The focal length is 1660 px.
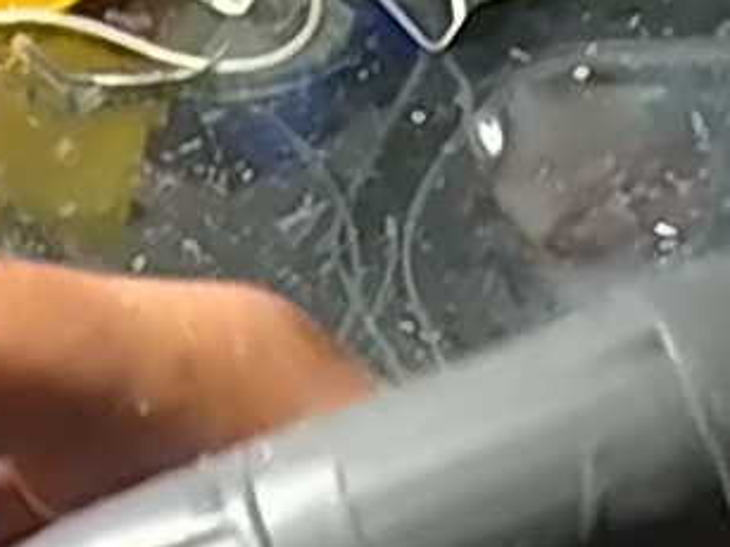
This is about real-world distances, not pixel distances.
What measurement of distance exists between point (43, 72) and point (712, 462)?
1.430 ft

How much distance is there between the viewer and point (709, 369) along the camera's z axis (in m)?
0.15

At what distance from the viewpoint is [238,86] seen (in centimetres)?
52.9

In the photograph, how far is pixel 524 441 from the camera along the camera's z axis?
0.15 m

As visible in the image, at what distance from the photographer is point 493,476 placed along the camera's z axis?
14.7cm

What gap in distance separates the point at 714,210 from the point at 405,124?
104mm

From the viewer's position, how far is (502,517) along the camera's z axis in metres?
0.15

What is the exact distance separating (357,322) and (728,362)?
0.887 feet

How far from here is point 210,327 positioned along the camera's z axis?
0.17 meters

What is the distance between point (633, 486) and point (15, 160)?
0.39 meters

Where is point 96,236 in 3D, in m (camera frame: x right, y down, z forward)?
(-0.076, -0.010, 0.469)

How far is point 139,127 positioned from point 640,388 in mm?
383

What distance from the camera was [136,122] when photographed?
1.706ft

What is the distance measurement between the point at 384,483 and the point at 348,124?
0.36 metres

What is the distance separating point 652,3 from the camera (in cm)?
56.9

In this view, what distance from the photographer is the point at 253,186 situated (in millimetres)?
478

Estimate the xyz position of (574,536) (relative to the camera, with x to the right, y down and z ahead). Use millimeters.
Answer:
(18, 23, 146)

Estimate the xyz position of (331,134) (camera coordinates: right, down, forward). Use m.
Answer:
(-0.010, -0.042, 0.501)
